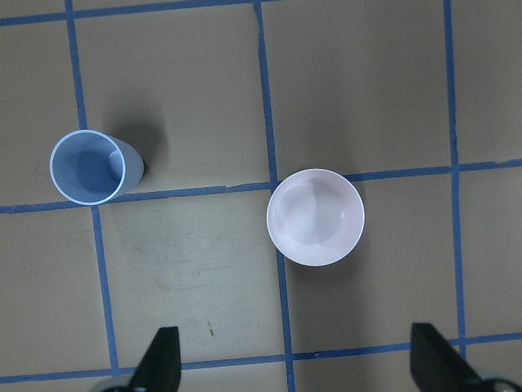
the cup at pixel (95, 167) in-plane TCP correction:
8.9in to the left and 2.3in up
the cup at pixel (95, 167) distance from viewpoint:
18.8in
